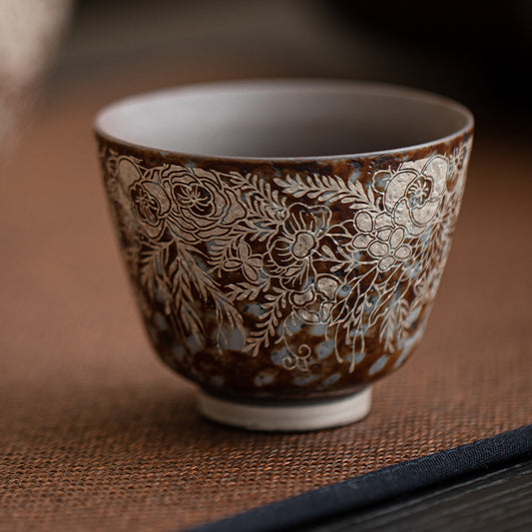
In terms of distance to the camera, which is greater: the brown glazed teacup near (x=284, y=236) or the cup rim near (x=308, y=87)?
[a] the cup rim
[b] the brown glazed teacup
a

In terms of distance to the camera, which is greater: the cup foot ring near (x=285, y=412) or the spot at (x=95, y=321)?
[a] the spot at (x=95, y=321)
[b] the cup foot ring near (x=285, y=412)
a

In terms of distance to the camera, which is greater: the spot at (x=333, y=385) or the spot at (x=21, y=258)?
[a] the spot at (x=333, y=385)
[b] the spot at (x=21, y=258)
b

Estimate depth: the spot at (x=55, y=332).
[a] 140 mm
[b] 207 mm
[c] 94 mm
[d] 308 mm
d

What's the distance between the cup foot ring near (x=285, y=412) and the cup rim near (x=308, y=87)?
[a] 28 mm
[b] 17 mm
[c] 71 mm
[d] 44 mm
c

